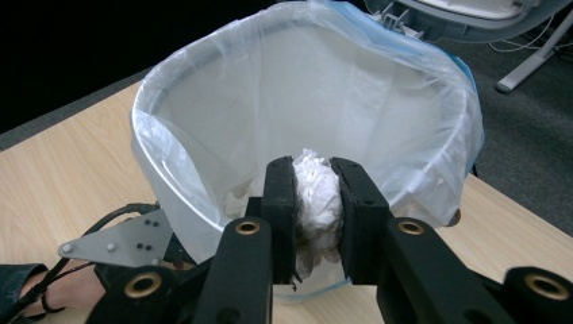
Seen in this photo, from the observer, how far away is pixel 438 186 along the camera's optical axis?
0.161 metres

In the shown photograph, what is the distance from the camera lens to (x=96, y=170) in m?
0.457

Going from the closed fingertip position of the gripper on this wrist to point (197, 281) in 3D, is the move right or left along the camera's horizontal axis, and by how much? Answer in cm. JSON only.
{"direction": "left", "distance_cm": 2.9}

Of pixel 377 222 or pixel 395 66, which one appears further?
pixel 395 66

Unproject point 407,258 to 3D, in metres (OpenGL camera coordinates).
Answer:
(0.025, -0.020, -0.061)

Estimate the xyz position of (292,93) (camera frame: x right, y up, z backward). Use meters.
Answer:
(0.007, 0.070, -0.302)

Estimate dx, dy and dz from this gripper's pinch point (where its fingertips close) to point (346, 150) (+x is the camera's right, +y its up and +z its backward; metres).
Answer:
(0.059, 0.019, -0.217)

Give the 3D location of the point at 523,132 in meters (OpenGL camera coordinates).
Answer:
(1.077, 0.131, -1.321)

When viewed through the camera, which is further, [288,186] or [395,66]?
[395,66]

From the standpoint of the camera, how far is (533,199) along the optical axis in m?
1.131

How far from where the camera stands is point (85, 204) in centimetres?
42.4

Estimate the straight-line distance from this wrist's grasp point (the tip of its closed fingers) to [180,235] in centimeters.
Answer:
9.6

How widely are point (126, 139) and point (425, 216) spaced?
480 millimetres

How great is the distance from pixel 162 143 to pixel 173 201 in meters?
0.042

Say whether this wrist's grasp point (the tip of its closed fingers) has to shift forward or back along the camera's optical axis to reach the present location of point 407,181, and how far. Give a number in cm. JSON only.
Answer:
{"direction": "forward", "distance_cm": 4.2}

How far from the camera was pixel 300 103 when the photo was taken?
310 mm

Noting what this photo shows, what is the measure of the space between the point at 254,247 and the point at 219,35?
0.698 feet

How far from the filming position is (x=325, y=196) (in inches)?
3.58

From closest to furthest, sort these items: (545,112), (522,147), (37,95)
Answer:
(37,95) < (522,147) < (545,112)

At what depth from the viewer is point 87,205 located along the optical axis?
423mm

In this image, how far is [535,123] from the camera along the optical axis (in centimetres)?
135.0

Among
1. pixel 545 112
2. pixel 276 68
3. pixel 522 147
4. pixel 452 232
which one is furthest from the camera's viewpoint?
pixel 545 112

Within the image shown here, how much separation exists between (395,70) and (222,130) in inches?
6.77

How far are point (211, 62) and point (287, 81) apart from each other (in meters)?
0.082

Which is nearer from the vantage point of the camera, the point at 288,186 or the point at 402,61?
the point at 288,186

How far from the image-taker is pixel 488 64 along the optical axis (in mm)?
1603

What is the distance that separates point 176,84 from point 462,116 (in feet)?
0.651
